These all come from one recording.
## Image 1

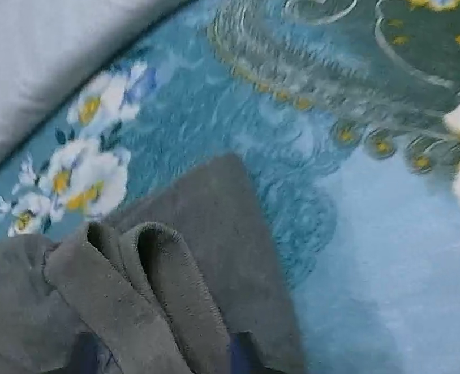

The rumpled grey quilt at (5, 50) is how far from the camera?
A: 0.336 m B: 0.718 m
A
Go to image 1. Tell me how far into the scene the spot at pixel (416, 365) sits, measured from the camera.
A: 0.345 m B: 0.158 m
B
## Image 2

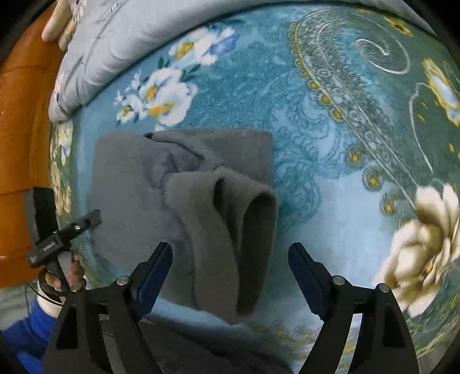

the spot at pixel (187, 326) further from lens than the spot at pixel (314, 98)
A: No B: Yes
B
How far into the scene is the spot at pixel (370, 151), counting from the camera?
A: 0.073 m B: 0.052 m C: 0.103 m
C
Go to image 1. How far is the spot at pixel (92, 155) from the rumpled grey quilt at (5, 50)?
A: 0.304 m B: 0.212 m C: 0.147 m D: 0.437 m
B
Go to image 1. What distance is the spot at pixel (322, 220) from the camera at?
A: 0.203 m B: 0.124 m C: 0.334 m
A
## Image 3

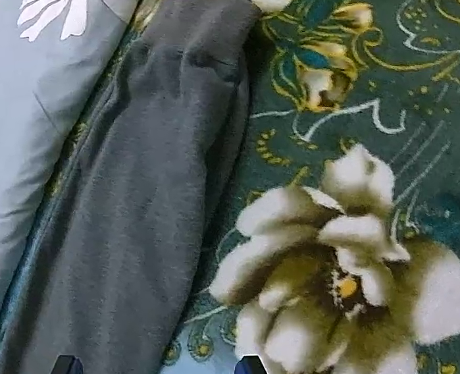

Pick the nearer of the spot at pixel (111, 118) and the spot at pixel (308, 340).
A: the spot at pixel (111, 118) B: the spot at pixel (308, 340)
B
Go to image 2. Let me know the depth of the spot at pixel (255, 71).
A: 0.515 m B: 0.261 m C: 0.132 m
C
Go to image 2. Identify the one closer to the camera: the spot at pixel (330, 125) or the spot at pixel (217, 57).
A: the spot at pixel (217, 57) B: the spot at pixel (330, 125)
B
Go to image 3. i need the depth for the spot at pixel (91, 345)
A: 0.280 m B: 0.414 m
A
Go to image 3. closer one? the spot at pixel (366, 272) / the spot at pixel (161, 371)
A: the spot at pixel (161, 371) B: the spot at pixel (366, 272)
B
